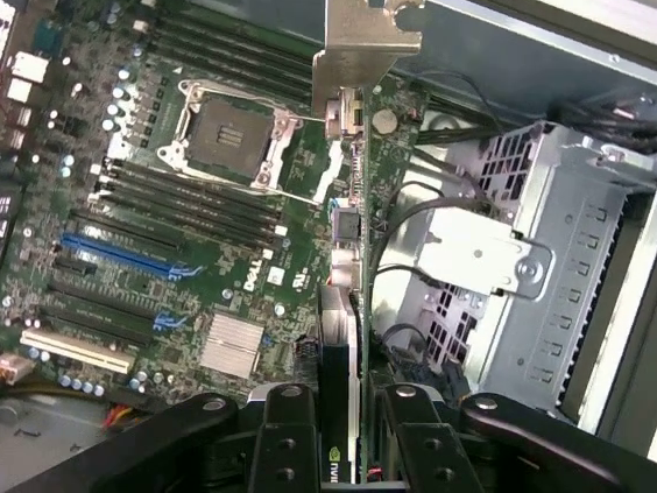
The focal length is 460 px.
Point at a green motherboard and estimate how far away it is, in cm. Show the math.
Location: (133, 254)
Edges: (144, 391), (208, 10)
Apparent size = √((208 - 144)² + (391 - 10)²) = 386 px
Actual size ≈ 30.9 cm
Distance = focal length × actual size / apparent size = 460 × 30.9 / 386 = 36.8 cm
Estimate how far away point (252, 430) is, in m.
0.10
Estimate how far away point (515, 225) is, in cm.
30.2
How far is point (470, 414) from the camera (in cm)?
9.6
